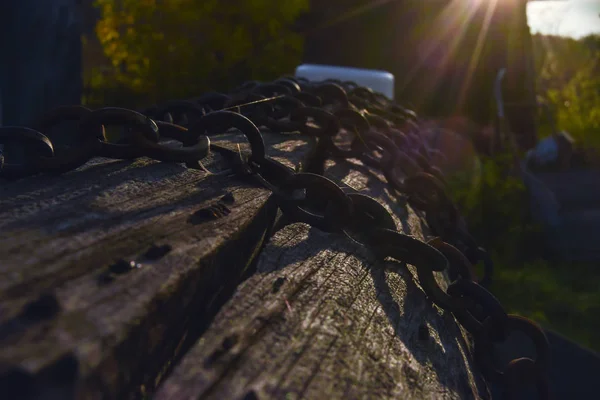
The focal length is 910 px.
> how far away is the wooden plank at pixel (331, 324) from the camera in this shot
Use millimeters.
Roughly 385 millimeters.
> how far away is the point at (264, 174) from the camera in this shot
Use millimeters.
Roughly 509 millimeters.
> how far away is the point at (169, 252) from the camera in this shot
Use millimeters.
Roughly 368 millimeters.
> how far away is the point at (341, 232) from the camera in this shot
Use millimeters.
Roughly 486 millimeters.
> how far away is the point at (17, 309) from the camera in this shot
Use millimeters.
Roughly 313 millimeters.
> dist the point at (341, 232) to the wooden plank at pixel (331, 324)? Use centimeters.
About 10.7 centimeters apart.
